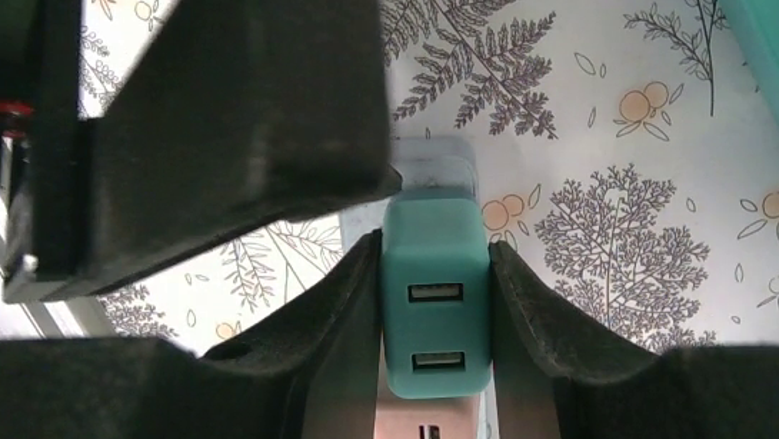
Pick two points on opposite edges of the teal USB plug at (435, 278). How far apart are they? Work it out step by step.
Actual size ≈ 5.7 cm
Edge pixels: (434, 189), (437, 397)
Apparent size = √((437 - 434)² + (397 - 189)²) = 208 px
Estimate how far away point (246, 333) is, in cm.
8.3
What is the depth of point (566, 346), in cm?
7.8
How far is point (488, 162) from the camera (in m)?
0.194
